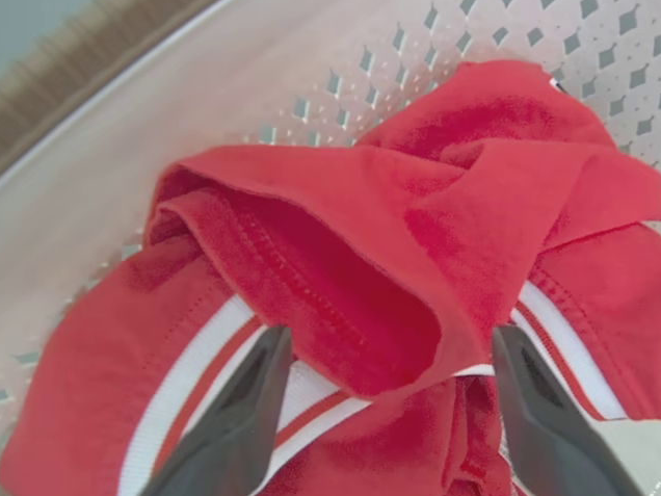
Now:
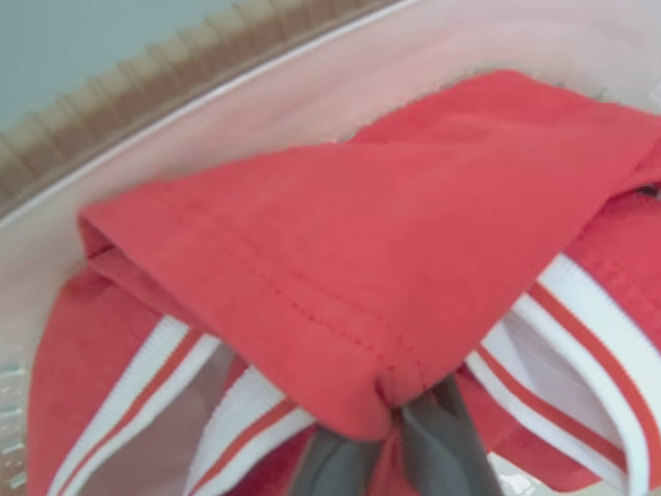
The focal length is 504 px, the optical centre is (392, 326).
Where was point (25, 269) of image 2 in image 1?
[29, 247]
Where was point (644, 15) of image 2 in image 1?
out of view
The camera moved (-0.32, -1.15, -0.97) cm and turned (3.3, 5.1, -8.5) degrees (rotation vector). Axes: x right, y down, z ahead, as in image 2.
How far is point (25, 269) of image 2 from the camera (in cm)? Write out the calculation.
Match in image 1: (29, 247)
Lens distortion: too large to triangulate
Estimated depth ≈ 11.6 cm
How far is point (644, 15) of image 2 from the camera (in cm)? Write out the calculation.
Match in image 1: out of view, so can't triangulate
Estimated depth ≈ 13.7 cm
